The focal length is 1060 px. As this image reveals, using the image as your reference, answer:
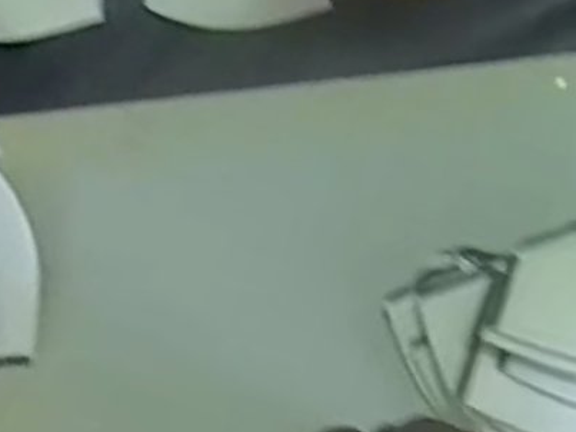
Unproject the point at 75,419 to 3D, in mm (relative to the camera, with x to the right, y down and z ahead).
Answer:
(-71, 68, 371)

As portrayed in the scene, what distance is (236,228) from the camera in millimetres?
386

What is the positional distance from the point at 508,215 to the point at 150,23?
0.512 feet

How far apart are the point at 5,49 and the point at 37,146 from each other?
58 millimetres

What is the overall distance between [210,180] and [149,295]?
0.149ft

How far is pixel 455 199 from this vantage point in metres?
0.379

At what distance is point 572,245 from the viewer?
33.9cm

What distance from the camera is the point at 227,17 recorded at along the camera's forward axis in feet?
1.353

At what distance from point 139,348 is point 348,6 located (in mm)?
150

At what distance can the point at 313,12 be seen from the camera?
0.411 metres

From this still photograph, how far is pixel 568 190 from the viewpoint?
0.367 m

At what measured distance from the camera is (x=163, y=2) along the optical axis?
413 mm

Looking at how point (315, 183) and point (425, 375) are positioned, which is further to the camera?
point (315, 183)

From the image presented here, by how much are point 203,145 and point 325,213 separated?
5.0cm

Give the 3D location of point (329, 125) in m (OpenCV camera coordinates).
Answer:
(0.015, -0.033, 0.389)

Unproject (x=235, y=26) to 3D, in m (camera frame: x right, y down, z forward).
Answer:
(-0.020, -0.074, 0.412)

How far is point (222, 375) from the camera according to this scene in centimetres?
37.8

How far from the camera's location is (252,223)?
0.386 m

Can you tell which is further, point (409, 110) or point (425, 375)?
point (409, 110)

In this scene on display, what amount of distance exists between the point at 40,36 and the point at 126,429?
153mm
